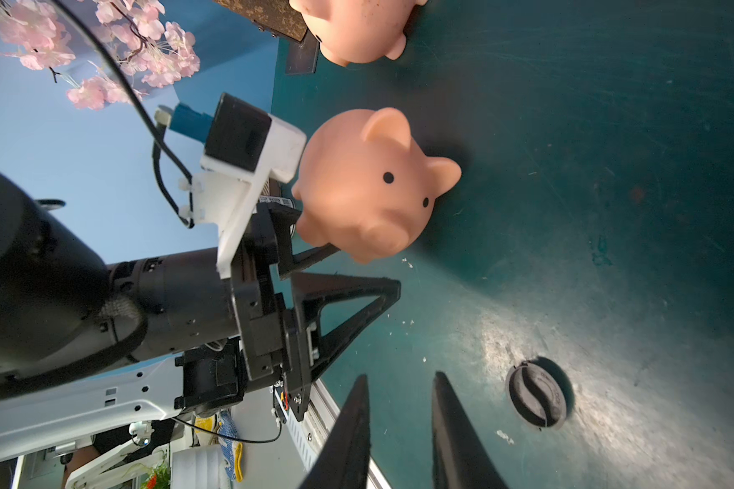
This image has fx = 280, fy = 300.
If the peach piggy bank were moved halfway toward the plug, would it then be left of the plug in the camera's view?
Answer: yes
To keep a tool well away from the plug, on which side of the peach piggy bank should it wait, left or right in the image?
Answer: left
